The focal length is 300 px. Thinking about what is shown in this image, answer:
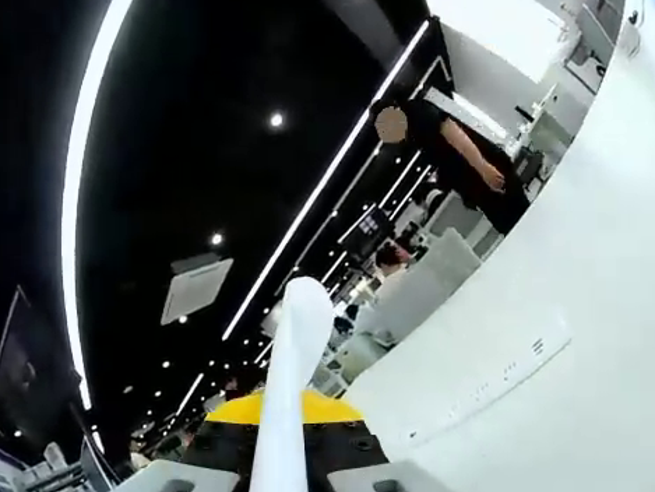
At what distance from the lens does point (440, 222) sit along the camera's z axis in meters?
2.037

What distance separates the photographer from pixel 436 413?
1.128 feet

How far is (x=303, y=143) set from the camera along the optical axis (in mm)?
3573

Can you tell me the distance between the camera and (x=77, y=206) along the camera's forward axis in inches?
54.91

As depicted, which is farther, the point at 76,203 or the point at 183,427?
the point at 183,427

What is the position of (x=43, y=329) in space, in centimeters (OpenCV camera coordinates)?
(-76.4, 22.4, 49.7)

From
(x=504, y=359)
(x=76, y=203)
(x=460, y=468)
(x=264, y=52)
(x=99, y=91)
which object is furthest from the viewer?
(x=264, y=52)

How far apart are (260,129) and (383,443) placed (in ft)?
9.989

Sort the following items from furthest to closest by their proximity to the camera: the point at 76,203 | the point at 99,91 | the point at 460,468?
1. the point at 76,203
2. the point at 99,91
3. the point at 460,468

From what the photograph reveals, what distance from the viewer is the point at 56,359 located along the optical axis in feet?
1.616

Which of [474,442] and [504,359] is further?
[504,359]

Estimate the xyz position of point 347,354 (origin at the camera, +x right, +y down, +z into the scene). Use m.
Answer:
(0.267, 1.320, 3.449)

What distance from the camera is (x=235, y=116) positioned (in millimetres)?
2523

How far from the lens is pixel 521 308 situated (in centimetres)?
36.8

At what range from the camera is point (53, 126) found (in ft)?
4.035

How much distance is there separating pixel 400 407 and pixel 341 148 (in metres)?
4.073

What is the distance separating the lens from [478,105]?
5.463m

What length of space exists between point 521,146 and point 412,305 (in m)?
2.686

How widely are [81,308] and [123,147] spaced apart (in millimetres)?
1949

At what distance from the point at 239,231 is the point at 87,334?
8.197 feet

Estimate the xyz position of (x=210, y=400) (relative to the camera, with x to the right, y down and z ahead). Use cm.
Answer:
(-269.2, 369.6, 591.0)

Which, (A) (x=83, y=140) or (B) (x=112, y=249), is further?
(B) (x=112, y=249)

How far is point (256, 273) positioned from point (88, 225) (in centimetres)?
316.8
